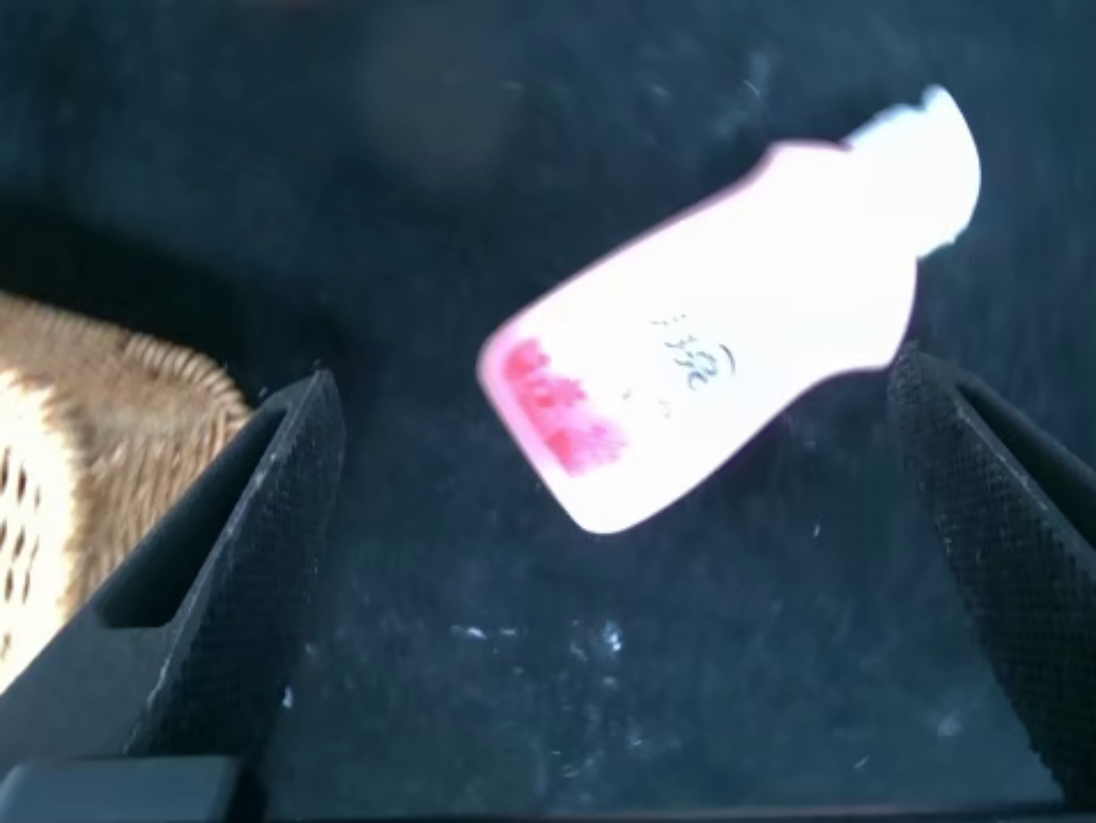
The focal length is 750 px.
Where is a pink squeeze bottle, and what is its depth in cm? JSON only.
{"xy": [644, 368], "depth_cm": 15.9}
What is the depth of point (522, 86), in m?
0.185
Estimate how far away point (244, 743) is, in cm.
8.3
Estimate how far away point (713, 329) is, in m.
0.159
